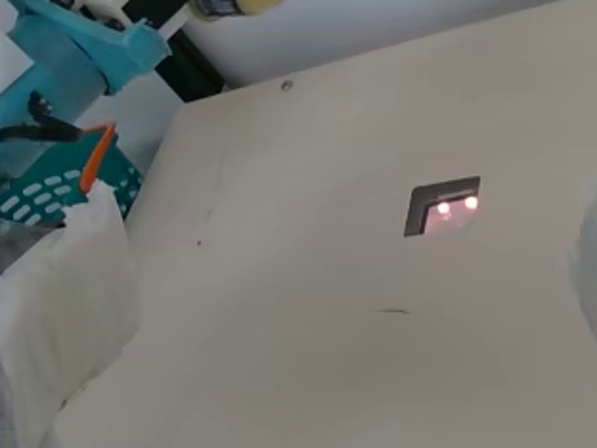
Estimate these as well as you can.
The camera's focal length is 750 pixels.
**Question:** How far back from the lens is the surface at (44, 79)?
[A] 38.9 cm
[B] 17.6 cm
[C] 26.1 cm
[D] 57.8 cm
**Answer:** A

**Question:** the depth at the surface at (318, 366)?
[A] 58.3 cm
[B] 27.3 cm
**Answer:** A

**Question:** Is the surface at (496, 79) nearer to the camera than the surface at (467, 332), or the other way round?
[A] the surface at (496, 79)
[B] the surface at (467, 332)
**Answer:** B

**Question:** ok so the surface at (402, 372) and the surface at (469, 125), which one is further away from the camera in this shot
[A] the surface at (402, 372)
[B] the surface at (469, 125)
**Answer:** B

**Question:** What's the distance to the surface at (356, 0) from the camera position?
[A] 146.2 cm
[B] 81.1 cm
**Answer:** B

